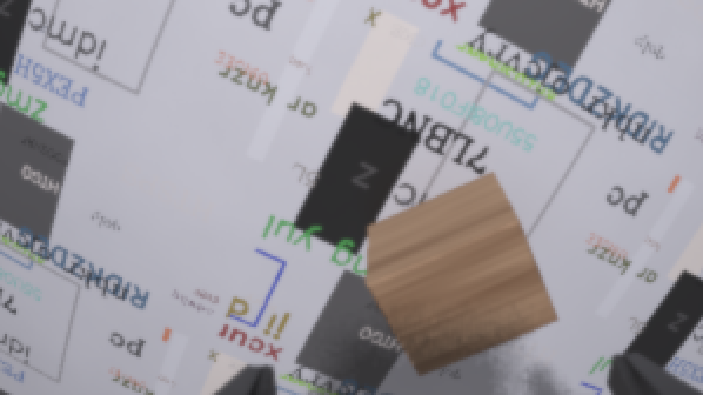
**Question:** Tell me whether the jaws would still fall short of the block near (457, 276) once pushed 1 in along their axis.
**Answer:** yes

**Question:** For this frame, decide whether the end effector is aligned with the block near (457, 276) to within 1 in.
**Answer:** yes

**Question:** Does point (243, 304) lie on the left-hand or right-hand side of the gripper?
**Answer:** left

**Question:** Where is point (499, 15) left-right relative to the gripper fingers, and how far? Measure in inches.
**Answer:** right by 1.1 in

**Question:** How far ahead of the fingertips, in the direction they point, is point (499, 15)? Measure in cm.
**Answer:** 11.2 cm

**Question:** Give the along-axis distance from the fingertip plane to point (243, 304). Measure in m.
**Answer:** 0.109 m

